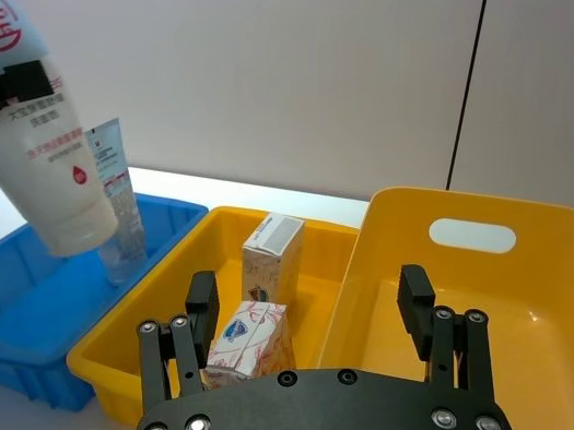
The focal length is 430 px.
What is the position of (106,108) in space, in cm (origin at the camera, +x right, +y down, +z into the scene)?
(-27.5, -16.2, 66.1)

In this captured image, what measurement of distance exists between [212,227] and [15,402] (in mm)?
237

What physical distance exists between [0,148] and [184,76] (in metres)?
0.378

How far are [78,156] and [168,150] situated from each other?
0.405 m

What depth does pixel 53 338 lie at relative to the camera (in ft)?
1.352

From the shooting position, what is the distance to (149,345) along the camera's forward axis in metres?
0.145

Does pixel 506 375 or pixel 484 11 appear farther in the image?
pixel 484 11

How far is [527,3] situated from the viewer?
442 millimetres

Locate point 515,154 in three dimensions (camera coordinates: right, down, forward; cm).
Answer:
(28.3, -7.5, 52.9)

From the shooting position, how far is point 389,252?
1.479 ft

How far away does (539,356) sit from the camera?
0.380 meters

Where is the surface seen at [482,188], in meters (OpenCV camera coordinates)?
(0.261, -0.036, 0.569)

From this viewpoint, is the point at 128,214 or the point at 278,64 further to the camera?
the point at 278,64

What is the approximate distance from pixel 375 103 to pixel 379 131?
0.128 ft

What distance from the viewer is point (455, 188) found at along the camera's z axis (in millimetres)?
581

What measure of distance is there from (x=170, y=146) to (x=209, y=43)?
7.14 inches

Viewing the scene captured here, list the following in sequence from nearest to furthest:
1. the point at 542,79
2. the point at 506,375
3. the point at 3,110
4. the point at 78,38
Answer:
the point at 3,110 → the point at 506,375 → the point at 542,79 → the point at 78,38

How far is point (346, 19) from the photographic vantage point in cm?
49.2

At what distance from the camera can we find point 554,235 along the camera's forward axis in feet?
1.287

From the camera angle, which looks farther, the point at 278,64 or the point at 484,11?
the point at 278,64

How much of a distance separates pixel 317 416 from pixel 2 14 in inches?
9.64

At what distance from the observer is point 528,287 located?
1.391 feet

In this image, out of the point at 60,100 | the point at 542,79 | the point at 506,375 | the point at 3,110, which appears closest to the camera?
the point at 3,110
